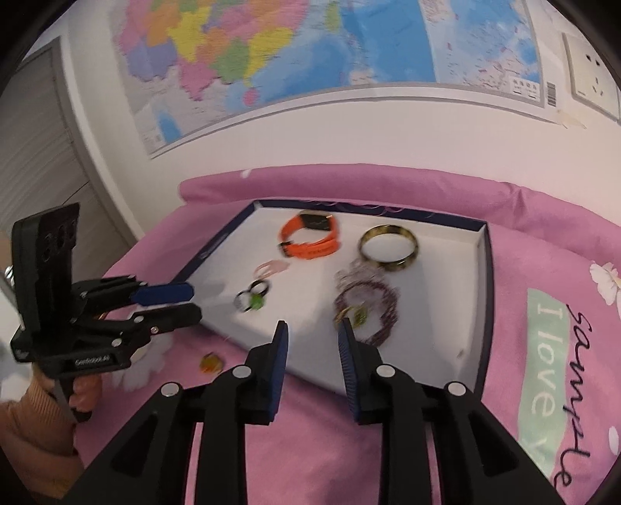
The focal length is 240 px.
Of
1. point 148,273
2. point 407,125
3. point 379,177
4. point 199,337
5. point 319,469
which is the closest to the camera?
point 319,469

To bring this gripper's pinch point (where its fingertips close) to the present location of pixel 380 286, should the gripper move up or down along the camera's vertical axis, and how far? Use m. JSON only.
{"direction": "up", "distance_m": 0.022}

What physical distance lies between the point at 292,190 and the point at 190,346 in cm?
27.6

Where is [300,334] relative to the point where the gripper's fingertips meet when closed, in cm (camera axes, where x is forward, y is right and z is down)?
(6.0, -1.0, 1.7)

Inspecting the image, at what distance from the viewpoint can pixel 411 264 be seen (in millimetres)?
210

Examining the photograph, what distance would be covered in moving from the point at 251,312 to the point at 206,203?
400 millimetres

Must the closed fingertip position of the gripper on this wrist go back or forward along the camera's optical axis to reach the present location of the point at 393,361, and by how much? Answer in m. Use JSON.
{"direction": "forward", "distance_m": 0.024}

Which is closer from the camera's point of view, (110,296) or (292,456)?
(292,456)

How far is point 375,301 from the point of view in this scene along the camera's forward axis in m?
0.182

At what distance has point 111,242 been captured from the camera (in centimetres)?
102.9

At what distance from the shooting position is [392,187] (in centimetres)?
28.3

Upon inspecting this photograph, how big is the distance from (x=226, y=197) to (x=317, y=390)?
432 mm

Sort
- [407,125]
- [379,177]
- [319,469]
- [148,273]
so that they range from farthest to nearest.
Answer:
[148,273]
[379,177]
[407,125]
[319,469]

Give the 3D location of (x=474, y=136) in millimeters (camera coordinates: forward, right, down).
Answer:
(197, 188, -154)

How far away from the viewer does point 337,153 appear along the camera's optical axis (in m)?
0.314

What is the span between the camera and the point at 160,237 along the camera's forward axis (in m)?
0.405

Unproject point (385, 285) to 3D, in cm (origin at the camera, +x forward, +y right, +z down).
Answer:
(18.6, 5.9, 1.3)

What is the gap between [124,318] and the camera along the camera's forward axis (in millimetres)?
261

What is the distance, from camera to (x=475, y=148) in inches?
8.10

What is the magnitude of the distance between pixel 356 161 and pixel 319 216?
11.5 centimetres

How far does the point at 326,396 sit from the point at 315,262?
0.135 meters

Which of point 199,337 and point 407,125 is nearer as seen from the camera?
point 199,337

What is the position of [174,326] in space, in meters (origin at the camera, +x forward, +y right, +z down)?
(0.149, -0.099, 0.042)

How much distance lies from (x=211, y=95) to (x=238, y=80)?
0.079 meters

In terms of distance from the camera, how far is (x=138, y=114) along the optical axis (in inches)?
17.63

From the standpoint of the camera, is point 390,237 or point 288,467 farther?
point 390,237

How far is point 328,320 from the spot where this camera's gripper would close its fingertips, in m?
0.065
